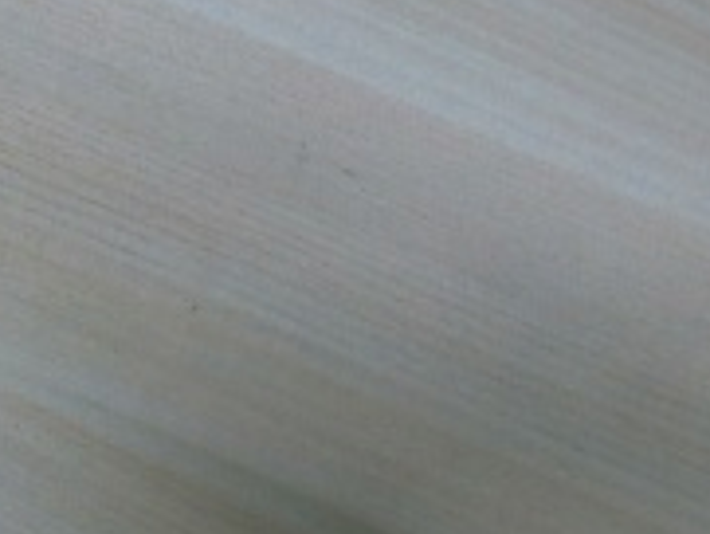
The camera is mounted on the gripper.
> If you measured straight from the point at column 311, row 296 to the point at column 92, row 84 with a ruler, what would you get?
roughly 0.059 m
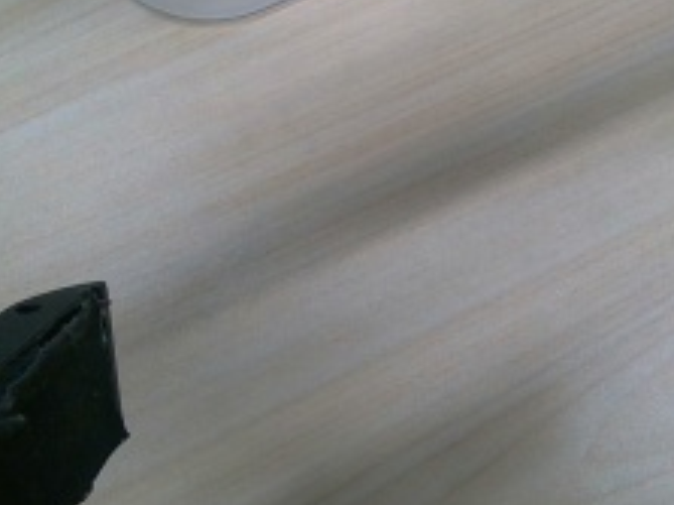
> If you measured straight from the point at column 578, row 4 to the point at column 231, row 282 with a ruler, what would you get?
roughly 0.104 m
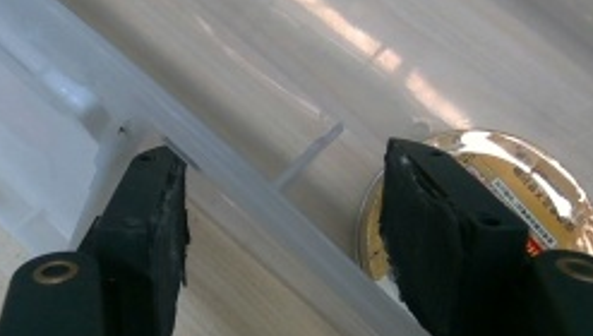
> If you measured straight from the point at column 430, row 306 to the point at column 289, row 56 with a ruler, what would you get?
roughly 0.124 m
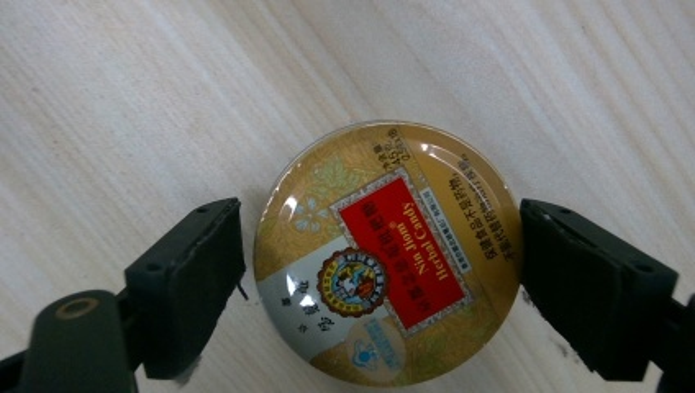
> If you measured straight from the point at column 38, row 144 to the point at column 30, row 87 with a ruler, what would you get?
roughly 0.016 m
